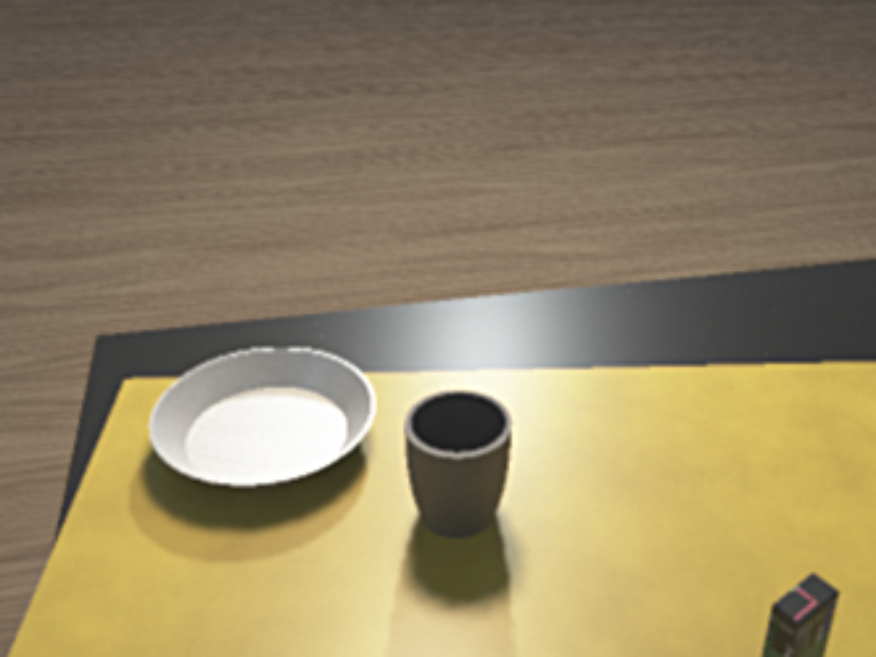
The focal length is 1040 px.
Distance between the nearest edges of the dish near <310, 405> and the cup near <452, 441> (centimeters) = 5
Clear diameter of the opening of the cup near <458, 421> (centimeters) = 6
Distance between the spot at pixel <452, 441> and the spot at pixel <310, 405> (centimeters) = 13
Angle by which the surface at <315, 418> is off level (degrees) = 0
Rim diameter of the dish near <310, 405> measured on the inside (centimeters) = 14
